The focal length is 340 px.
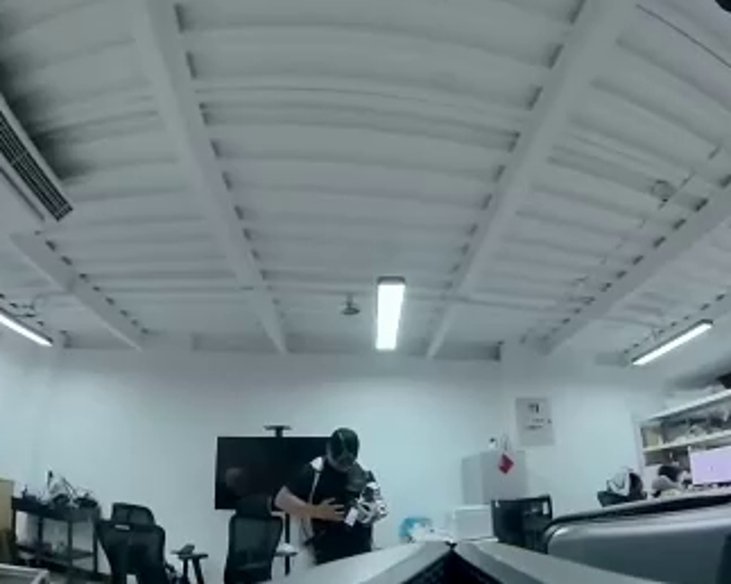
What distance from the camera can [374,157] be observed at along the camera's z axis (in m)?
2.529

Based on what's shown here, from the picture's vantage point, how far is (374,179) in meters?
2.676

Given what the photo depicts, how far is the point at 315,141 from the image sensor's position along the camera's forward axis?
244.7cm

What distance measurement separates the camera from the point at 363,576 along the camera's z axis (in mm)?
71
